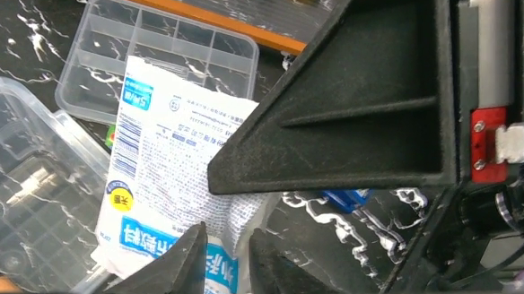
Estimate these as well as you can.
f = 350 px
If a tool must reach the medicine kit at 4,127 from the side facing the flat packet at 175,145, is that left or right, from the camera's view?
right

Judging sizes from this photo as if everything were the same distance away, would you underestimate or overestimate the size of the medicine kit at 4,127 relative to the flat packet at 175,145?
underestimate

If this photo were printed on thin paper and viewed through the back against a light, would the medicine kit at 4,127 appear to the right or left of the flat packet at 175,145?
right

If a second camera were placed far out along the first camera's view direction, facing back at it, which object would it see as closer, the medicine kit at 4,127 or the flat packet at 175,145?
the medicine kit

